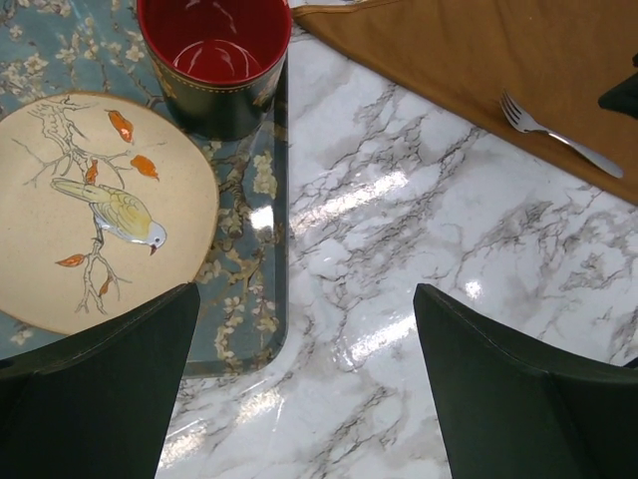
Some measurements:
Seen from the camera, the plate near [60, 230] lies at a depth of 32.8cm.
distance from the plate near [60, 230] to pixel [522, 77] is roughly 51.1cm
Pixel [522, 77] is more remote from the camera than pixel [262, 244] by 8.2cm.
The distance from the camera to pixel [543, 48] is 46.6cm.
